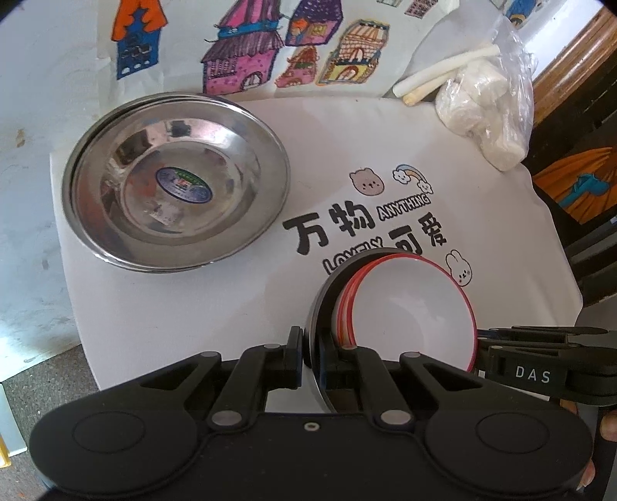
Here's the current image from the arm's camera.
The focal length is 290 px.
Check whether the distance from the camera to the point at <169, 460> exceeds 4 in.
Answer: no
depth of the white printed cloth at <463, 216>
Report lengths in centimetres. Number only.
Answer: 32.5
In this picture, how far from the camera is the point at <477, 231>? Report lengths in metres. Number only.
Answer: 0.326
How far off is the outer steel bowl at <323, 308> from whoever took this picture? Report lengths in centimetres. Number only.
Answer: 14.6
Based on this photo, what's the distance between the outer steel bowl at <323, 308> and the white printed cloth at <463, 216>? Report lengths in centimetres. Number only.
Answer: 27.2
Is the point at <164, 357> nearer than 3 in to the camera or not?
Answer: no
